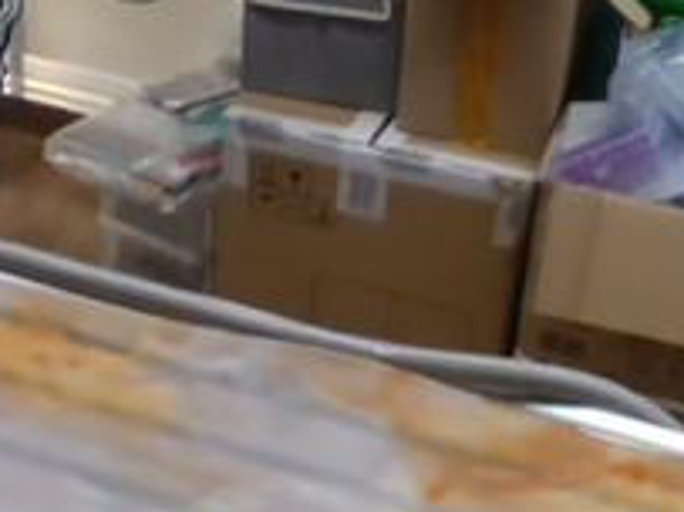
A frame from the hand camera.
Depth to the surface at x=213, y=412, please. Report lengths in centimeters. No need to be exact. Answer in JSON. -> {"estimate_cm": 64}
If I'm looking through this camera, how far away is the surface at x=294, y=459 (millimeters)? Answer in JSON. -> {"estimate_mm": 617}
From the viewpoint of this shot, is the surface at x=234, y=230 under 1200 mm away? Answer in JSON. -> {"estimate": false}
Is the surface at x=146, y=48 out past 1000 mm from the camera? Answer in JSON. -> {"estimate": true}
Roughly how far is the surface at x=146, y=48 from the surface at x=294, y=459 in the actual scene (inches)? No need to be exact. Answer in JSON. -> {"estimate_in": 71}
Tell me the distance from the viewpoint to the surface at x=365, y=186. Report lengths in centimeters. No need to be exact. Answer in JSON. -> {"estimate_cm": 183}
